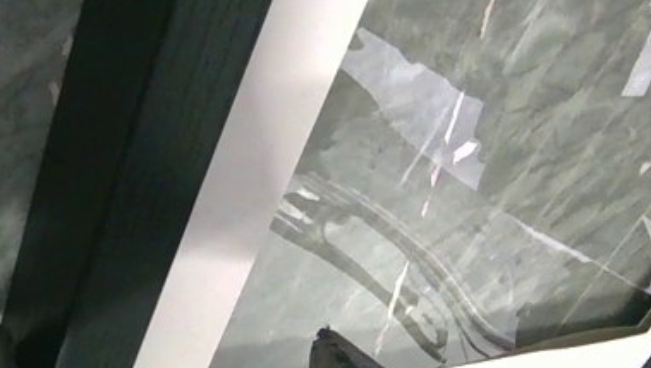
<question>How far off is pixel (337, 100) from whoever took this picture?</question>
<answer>That's 176 millimeters.</answer>
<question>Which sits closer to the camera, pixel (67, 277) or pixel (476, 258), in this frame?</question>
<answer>Pretty sure it's pixel (67, 277).</answer>
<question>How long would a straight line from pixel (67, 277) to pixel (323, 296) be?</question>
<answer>Roughly 100 millimeters in a straight line.</answer>
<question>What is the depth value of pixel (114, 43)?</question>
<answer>It's 120 millimeters away.</answer>
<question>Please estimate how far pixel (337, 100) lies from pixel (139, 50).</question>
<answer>It's about 67 millimeters.</answer>
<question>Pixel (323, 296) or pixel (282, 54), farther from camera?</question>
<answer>Pixel (323, 296) sits farther back.</answer>
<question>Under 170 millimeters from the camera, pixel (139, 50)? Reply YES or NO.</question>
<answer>YES</answer>
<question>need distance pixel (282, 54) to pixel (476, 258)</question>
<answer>I'd say 139 millimeters.</answer>
